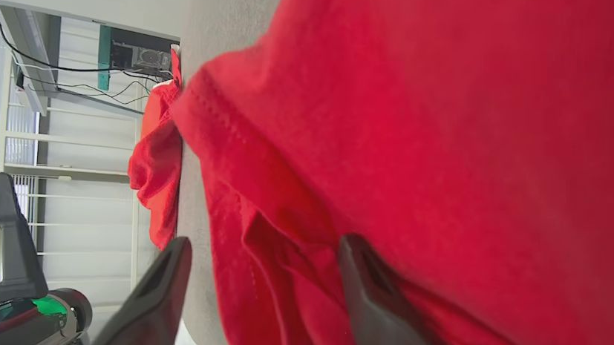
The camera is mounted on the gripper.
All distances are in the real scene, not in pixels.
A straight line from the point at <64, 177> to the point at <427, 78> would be 2.567 m long.
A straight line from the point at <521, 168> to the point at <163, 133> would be 0.345 m long.
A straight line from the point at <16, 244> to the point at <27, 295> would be 0.032 m long.
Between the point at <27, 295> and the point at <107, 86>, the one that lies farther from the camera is the point at <107, 86>.
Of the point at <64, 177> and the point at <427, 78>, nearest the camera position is the point at <427, 78>.
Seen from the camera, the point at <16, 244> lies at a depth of 0.198 m.
